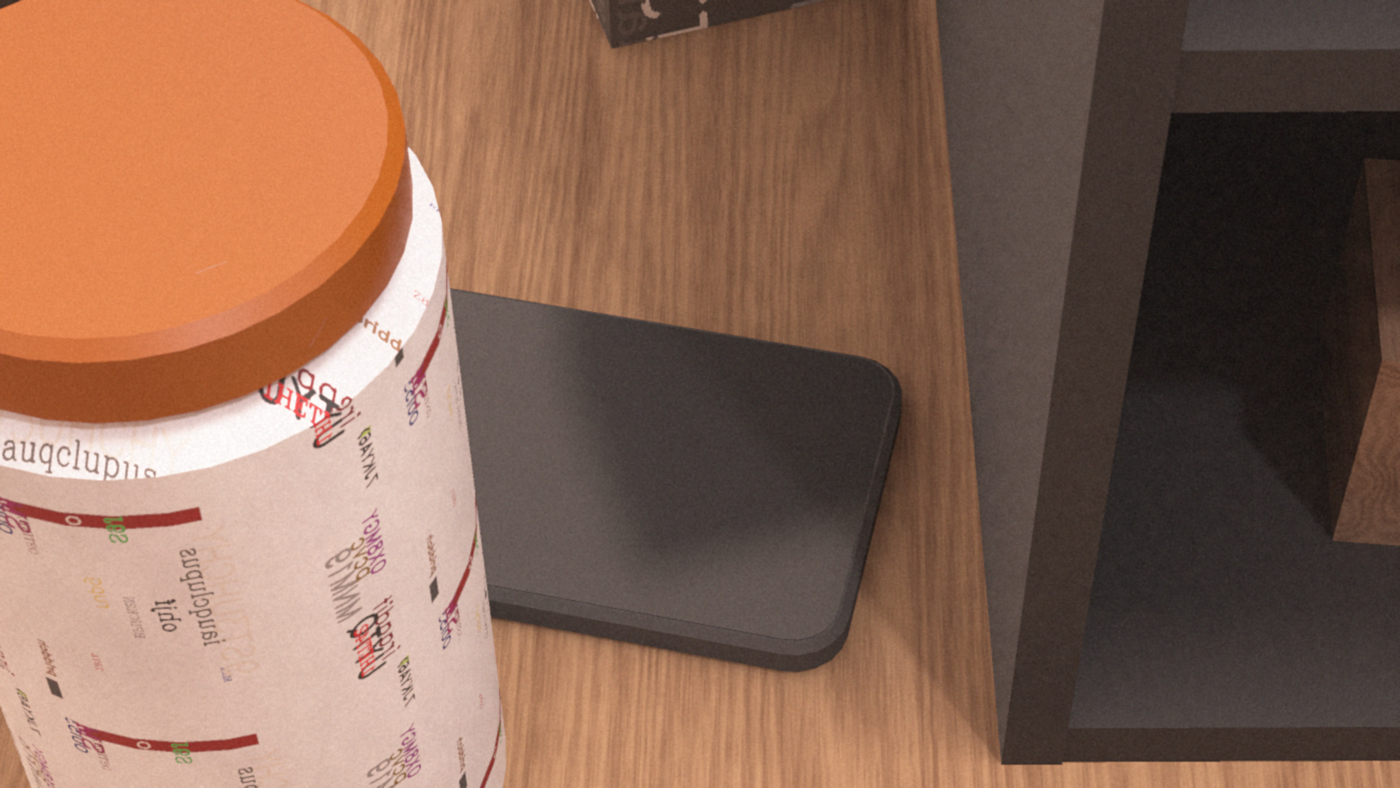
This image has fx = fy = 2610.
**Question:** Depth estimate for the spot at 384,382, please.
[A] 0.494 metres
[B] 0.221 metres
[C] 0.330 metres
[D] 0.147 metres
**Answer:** C

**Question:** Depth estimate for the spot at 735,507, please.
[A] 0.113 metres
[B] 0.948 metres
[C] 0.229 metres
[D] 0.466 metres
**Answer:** D

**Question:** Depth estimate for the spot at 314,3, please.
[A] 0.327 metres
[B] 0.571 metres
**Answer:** B

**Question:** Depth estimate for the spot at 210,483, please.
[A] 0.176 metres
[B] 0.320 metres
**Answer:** B

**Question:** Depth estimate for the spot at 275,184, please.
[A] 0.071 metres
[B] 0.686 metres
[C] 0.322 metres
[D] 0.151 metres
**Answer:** C

